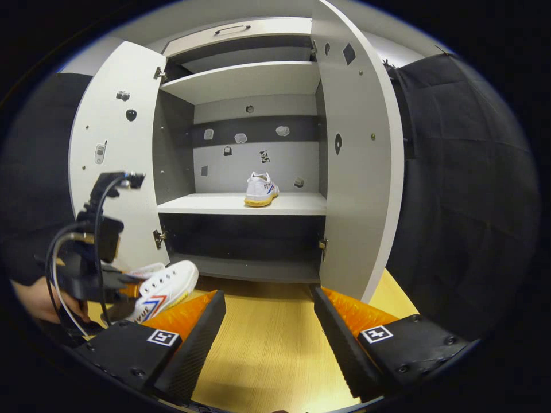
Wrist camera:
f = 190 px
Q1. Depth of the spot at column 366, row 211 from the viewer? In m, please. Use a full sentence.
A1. The estimated depth of the spot at column 366, row 211 from the camera is 0.186 m.

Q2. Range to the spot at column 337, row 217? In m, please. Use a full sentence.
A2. The camera sees the spot at column 337, row 217 at a depth of 0.311 m.

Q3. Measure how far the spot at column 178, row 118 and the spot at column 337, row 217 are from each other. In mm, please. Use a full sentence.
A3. The vector from the spot at column 178, row 118 to the spot at column 337, row 217 has a length of 637 mm.

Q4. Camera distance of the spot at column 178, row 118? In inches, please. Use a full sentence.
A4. The spot at column 178, row 118 has a depth from the camera of 20.7 in.

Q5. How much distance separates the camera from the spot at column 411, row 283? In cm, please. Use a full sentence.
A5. The distance from the camera to the spot at column 411, row 283 is 69.1 cm.

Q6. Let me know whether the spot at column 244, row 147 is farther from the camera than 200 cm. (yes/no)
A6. No.

